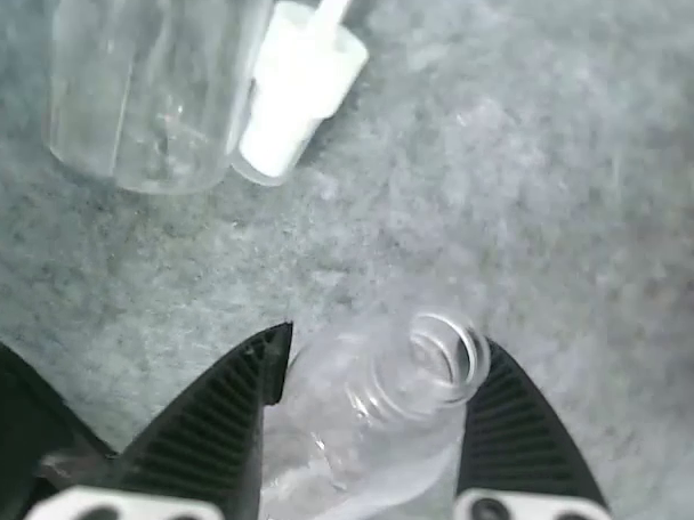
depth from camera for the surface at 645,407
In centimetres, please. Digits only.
19
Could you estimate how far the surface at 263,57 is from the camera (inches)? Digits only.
5
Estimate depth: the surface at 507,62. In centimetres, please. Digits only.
13
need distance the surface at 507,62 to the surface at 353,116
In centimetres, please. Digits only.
4
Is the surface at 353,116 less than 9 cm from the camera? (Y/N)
N
